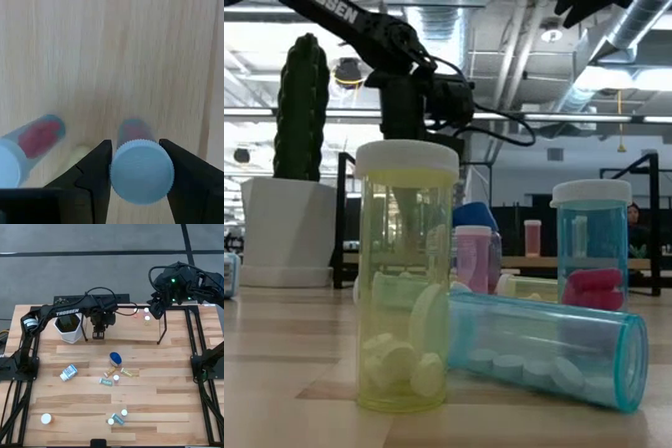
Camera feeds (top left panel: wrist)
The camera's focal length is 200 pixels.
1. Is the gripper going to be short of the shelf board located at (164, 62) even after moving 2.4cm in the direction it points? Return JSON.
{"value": true}
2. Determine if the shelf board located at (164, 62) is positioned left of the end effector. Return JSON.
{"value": false}
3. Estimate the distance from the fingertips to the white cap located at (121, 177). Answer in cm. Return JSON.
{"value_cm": 3.4}
